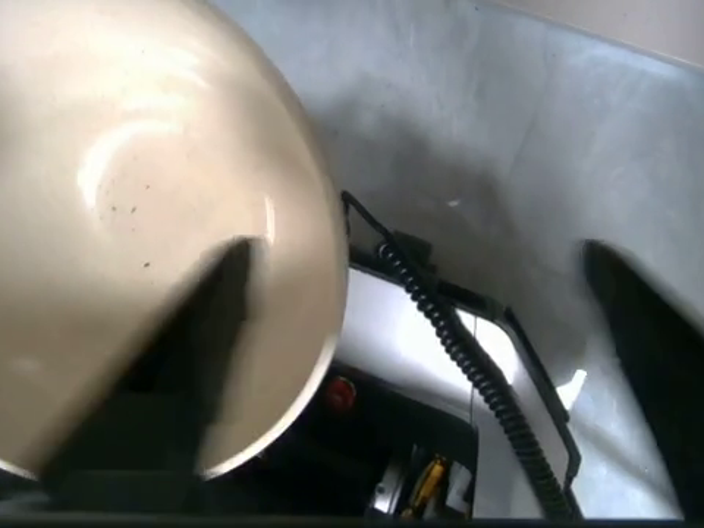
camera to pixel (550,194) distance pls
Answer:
About 584mm from the camera.
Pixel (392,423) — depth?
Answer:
That's 447mm.
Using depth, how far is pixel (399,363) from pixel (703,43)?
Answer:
Looks like 383mm.
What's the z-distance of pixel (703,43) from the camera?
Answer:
It's 388mm away.
